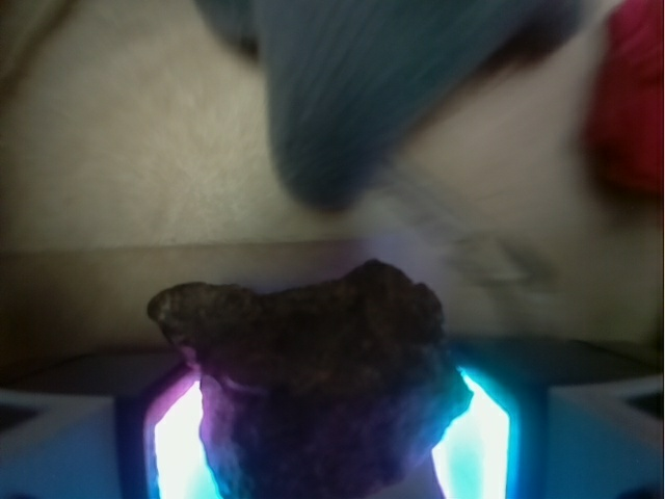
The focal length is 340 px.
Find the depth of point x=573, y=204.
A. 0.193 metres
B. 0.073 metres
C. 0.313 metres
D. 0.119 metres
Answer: B
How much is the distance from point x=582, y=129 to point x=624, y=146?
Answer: 0.009 metres
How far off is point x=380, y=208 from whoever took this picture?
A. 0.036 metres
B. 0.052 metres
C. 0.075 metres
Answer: C
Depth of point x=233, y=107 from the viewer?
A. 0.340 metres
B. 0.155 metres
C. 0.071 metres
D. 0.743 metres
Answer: C
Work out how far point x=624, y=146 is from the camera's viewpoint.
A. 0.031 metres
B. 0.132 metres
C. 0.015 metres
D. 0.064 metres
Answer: D
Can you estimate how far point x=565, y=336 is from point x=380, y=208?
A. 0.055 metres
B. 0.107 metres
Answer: A
